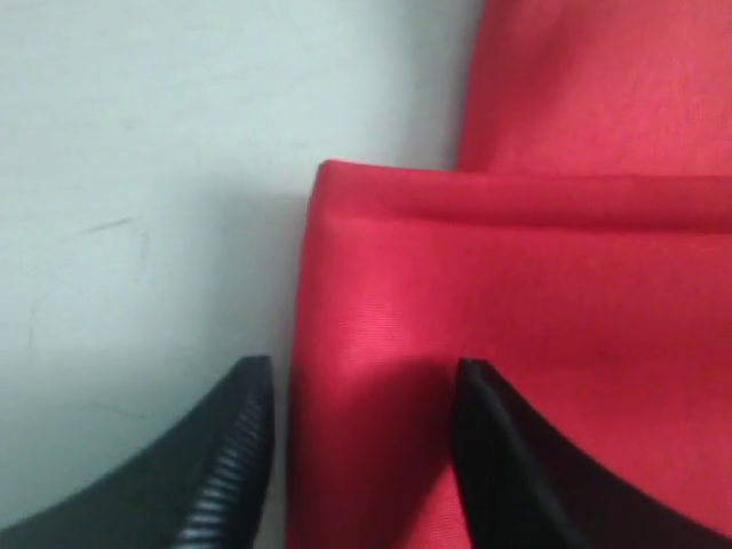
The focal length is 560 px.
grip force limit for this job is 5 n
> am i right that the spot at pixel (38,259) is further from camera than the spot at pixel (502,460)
Yes.
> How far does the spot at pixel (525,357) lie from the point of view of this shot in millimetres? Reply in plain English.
Somewhere near 131 mm.
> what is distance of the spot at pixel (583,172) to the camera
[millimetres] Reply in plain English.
Depth: 138 mm.
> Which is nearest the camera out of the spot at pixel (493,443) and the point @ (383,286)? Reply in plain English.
Closer: the spot at pixel (493,443)
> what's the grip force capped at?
the grip force is capped at 5 n.
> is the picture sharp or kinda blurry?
it's a bit soft and blurry, especially around the dark gripper fingers.
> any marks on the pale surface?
a few faint dark scuffs
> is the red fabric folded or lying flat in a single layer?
folded, with layers showing
